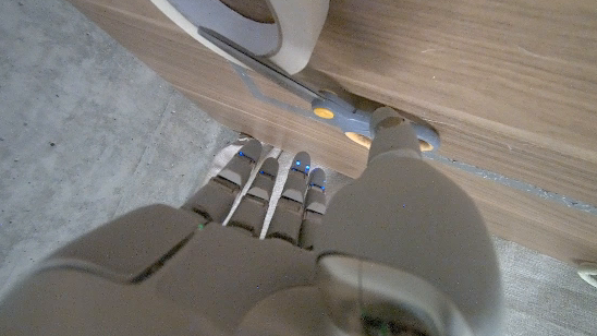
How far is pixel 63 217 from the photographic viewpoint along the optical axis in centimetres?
37.2

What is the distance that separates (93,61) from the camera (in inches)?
13.65

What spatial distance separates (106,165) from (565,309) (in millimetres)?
791

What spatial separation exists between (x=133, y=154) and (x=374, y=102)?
41.6 centimetres

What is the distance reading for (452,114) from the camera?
0.546 feet

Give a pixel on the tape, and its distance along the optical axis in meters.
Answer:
[245,9], 0.167 meters

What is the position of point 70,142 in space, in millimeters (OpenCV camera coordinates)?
(-304, -31, 352)

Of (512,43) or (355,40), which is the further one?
(355,40)

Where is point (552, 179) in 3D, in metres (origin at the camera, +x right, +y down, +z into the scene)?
(0.206, 0.008, 0.181)

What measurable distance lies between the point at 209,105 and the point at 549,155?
0.471m

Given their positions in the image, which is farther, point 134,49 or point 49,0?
point 134,49

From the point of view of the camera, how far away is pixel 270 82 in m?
0.255

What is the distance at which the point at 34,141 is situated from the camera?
319 mm

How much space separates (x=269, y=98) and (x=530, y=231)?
1.317 ft

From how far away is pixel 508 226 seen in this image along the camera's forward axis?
0.340 metres

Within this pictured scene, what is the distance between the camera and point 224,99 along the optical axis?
39.1cm

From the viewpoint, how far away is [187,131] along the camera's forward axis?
52.3cm

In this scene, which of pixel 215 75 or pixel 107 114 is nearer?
pixel 215 75
